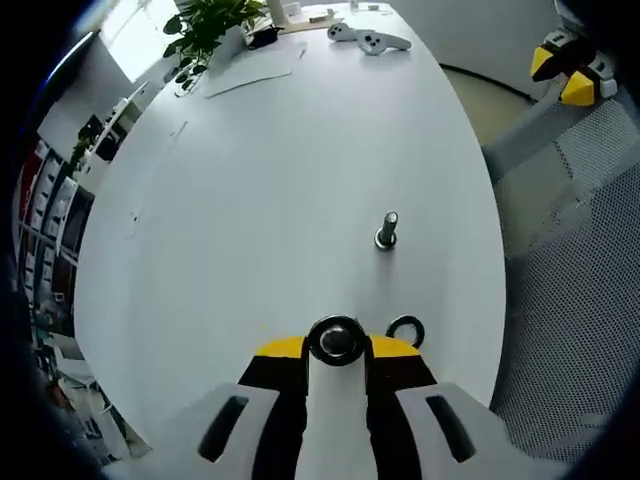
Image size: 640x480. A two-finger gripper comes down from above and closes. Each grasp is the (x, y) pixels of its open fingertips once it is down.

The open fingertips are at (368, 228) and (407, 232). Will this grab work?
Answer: Yes

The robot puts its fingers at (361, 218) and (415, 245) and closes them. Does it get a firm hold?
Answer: Yes

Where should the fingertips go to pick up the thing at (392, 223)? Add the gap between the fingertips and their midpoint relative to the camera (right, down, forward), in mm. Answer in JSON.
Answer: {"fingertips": [[383, 257], [389, 209]], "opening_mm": 43, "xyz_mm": [44, -9, 171]}

